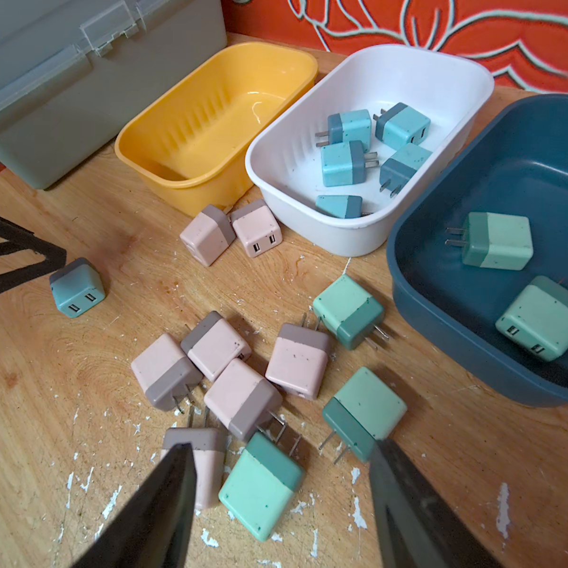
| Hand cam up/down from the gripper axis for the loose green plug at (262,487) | down |
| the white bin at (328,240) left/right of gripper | right |
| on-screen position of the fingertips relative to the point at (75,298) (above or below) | below |
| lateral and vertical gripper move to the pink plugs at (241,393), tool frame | left by 1.3 inches; down by 3.5 inches |
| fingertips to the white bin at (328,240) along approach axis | 8.2 inches |
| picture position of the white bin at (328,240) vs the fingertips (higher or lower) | higher |
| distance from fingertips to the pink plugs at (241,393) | 5.8 inches |
